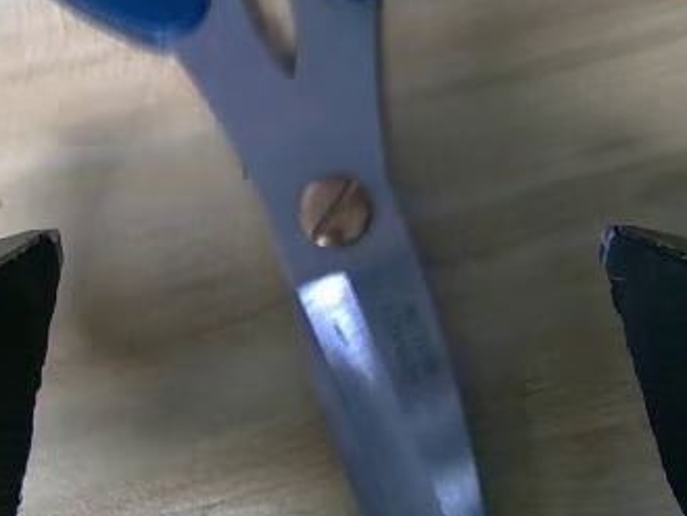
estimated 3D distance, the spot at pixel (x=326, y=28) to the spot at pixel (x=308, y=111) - 1.3cm
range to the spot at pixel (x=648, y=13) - 12.6cm
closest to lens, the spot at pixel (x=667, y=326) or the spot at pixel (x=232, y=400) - the spot at pixel (x=667, y=326)
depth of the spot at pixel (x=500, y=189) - 12.0cm
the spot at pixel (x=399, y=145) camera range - 11.9cm
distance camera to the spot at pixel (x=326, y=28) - 11.7cm
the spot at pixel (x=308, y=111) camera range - 11.5cm
